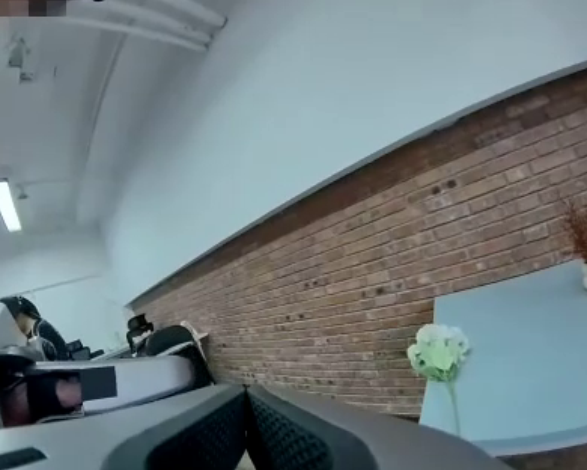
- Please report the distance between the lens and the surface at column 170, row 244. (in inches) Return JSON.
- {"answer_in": 72.8}
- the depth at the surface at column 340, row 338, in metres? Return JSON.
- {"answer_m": 1.217}
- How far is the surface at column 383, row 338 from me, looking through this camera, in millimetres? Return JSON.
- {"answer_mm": 1089}
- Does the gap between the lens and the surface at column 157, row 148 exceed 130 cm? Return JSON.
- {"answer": true}
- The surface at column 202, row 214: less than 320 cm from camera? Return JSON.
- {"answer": true}
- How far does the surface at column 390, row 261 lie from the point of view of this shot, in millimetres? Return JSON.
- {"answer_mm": 1063}
